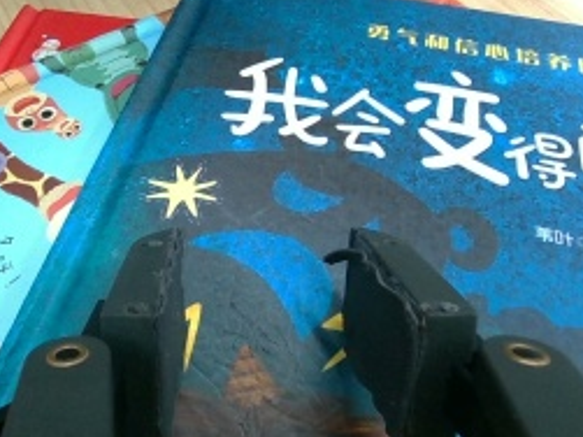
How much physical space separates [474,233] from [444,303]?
0.062 m

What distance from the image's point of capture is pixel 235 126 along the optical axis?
14.1cm

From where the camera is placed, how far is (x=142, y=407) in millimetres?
70

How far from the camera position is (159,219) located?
0.399 feet

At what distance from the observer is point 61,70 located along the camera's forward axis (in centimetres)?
15.9

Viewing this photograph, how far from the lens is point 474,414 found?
0.069m

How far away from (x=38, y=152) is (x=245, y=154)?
0.061 metres

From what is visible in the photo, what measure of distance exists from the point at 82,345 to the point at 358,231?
5.2cm

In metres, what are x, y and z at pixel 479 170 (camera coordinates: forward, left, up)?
(0.141, -0.049, 0.012)

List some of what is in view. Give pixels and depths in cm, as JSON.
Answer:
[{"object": "blue book", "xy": [477, 161], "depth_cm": 14.3}]

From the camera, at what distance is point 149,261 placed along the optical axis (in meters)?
0.081

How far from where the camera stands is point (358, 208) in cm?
13.0

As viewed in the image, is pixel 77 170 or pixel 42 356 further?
pixel 77 170

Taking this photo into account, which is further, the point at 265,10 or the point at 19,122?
the point at 265,10

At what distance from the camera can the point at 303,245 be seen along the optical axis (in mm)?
121

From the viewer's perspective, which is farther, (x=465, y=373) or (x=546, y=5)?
(x=546, y=5)

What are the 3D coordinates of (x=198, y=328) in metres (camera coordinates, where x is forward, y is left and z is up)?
(0.107, 0.020, -0.024)

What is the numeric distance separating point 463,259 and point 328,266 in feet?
0.105
